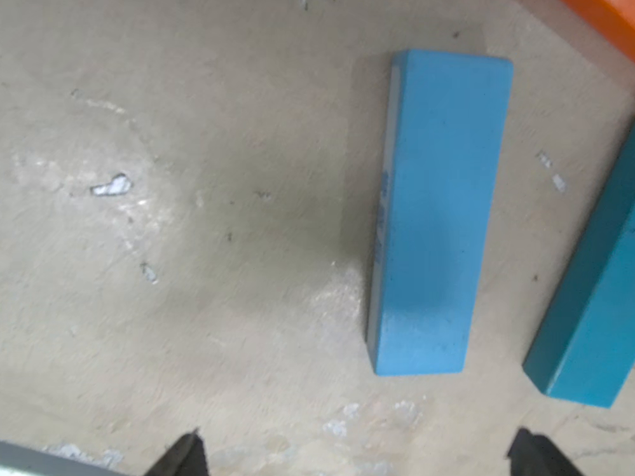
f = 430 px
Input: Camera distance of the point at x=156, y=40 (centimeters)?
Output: Around 10.3 centimeters.
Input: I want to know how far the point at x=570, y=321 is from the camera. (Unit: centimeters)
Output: Around 12.6 centimeters.
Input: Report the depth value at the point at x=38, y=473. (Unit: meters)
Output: Around 0.141 meters.
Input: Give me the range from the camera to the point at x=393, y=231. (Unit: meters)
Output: Around 0.108 meters.
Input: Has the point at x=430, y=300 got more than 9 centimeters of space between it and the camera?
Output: Yes.
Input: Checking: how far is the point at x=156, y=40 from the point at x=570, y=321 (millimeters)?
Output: Around 137 millimeters.
